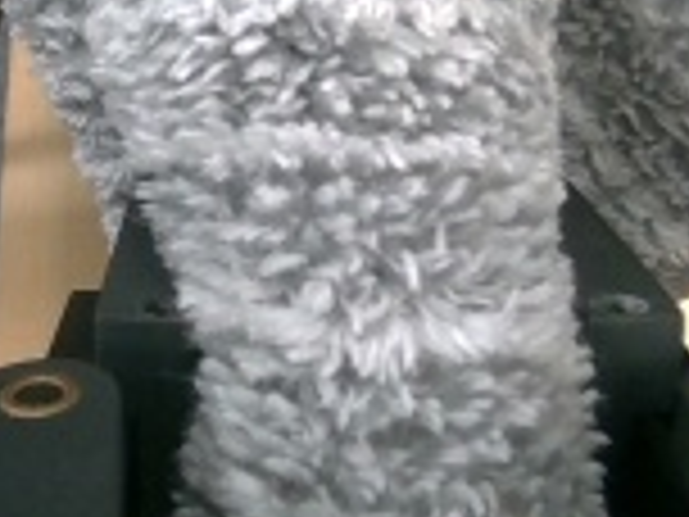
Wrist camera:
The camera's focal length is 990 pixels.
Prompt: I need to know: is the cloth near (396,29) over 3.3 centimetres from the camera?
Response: yes

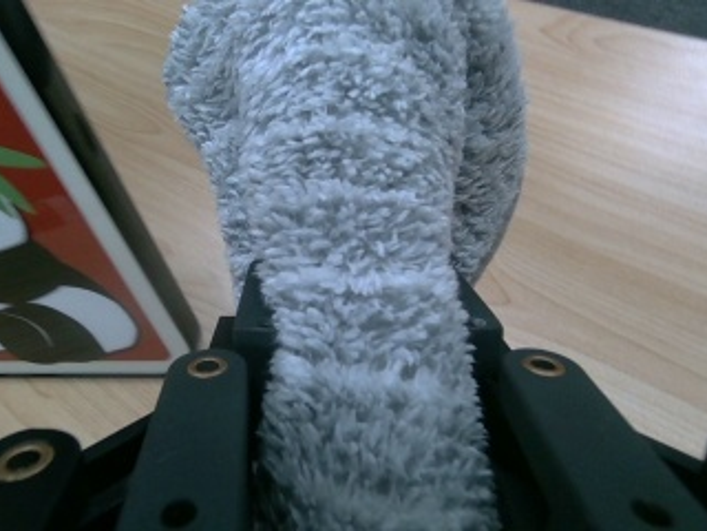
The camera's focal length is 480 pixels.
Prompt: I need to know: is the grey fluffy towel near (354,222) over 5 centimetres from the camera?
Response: yes

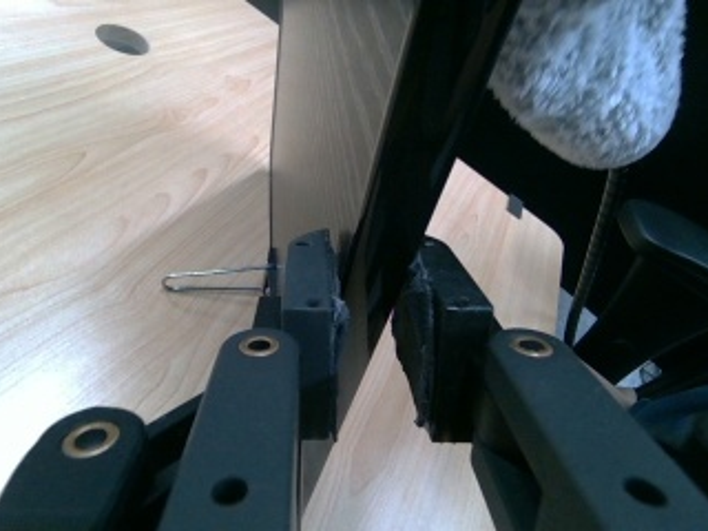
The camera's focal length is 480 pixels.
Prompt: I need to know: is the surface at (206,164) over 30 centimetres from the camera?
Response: yes

